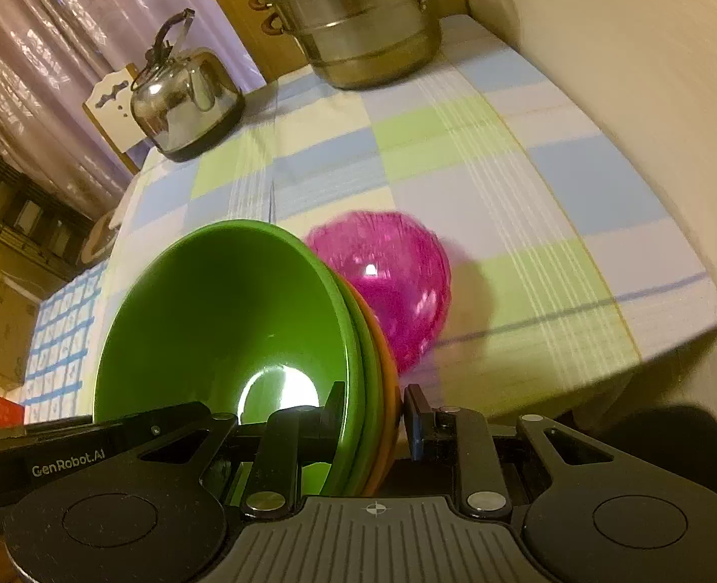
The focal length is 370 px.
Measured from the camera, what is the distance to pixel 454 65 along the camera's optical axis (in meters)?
0.56

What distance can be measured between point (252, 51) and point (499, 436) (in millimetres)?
899

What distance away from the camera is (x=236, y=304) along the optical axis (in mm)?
178

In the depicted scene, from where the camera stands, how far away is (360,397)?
0.10 m

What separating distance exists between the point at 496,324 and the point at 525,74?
432 mm

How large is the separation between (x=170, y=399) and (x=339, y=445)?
0.402 ft

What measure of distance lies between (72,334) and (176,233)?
0.94 meters

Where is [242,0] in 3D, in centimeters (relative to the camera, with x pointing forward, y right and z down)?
(59.7, -25.3, -61.9)

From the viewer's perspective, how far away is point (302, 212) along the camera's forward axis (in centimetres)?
49.0

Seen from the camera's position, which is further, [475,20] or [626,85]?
[475,20]

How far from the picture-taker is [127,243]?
25.47 inches

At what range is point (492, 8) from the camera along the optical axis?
1.801ft

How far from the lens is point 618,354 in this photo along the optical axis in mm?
260

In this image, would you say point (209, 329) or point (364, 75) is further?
point (364, 75)

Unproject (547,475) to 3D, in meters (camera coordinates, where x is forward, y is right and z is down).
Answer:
(0.060, 0.036, 0.036)

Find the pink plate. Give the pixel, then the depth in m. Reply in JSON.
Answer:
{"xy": [392, 281], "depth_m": 0.365}

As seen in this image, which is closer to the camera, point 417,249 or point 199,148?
point 417,249

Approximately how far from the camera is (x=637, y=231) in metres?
0.30
